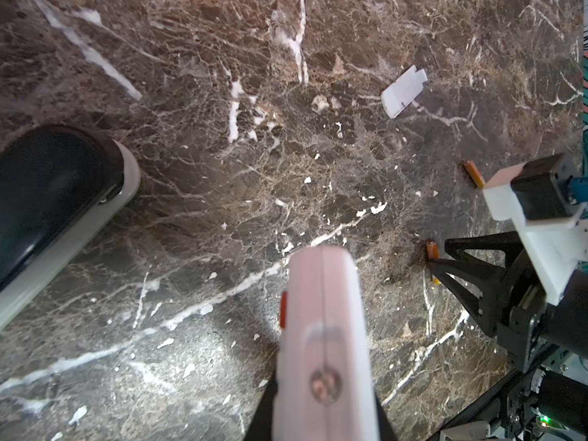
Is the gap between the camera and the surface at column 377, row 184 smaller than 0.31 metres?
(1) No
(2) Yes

2

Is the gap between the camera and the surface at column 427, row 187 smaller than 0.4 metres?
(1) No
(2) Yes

2

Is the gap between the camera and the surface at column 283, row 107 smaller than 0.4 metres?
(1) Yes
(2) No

1

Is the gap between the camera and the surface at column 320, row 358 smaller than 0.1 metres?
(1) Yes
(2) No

1

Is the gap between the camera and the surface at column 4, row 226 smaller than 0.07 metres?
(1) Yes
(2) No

2

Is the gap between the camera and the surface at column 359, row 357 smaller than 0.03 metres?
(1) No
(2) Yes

1

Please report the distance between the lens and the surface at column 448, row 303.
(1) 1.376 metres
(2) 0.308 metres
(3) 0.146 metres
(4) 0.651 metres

2

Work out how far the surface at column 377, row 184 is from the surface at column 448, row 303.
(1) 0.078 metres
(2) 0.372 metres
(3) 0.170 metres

3

